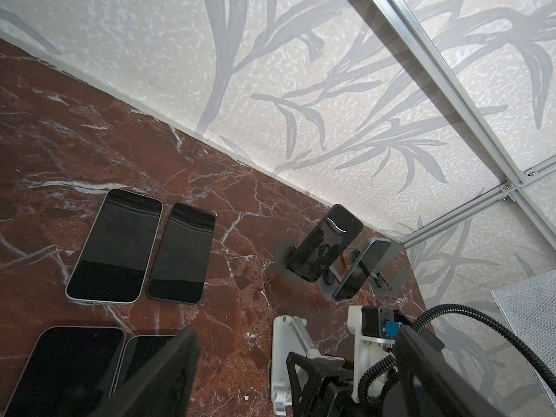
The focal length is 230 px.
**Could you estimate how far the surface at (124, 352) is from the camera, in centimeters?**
27.5 cm.

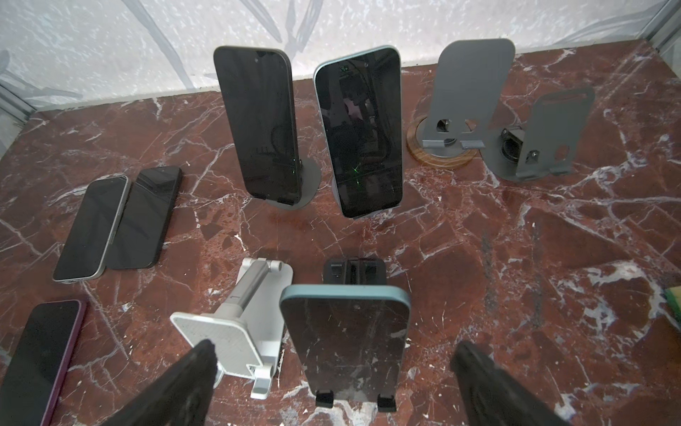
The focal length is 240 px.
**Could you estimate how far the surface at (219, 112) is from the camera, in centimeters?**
42.2 cm.

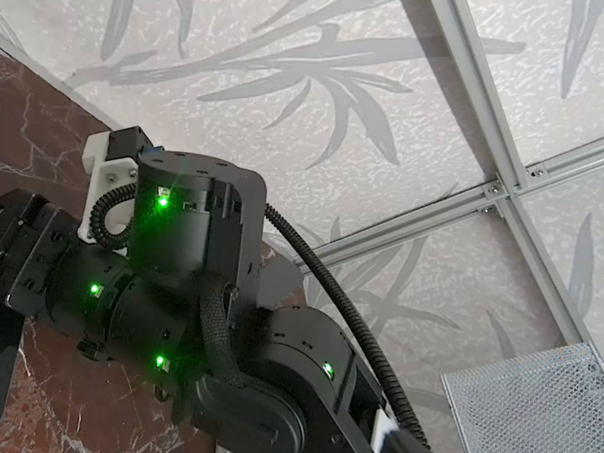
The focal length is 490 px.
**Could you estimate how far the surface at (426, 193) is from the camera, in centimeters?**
93.5 cm.

